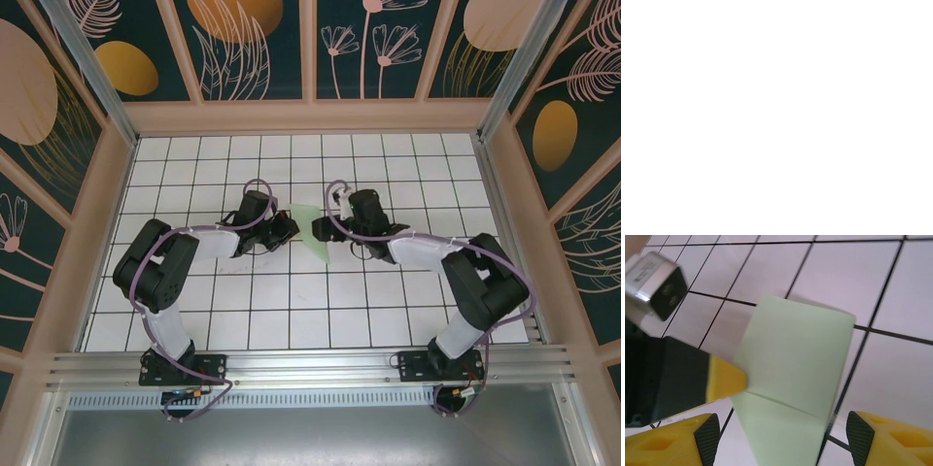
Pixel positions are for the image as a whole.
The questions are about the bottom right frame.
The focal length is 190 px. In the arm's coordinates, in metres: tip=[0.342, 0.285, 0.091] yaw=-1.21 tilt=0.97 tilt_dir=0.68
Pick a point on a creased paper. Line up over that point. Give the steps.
Creased paper: pixel (796, 355)
Going straight down, the gripper lands at: (824, 430)
Gap right in the image ≈ -0.020 m
Gap up in the image ≈ 0.072 m
Image right, in the arm's axes = (cos(yaw), sin(yaw)) = (cos(-1.21), sin(-1.21)) = (0.353, -0.936)
Image up, in the arm's axes = (-sin(yaw), cos(yaw)) = (0.936, 0.353)
Move = gap right × image right + gap up × image up = -0.020 × (0.353, -0.936) + 0.072 × (0.936, 0.353) = (0.060, 0.044) m
New position = tip + move = (0.342, 0.285) + (0.060, 0.044) = (0.402, 0.329) m
Distance to move = √(0.060² + 0.044²) = 0.074 m
Lined up before the move (within 0.02 m)? 0.074 ≥ 0.02, so no
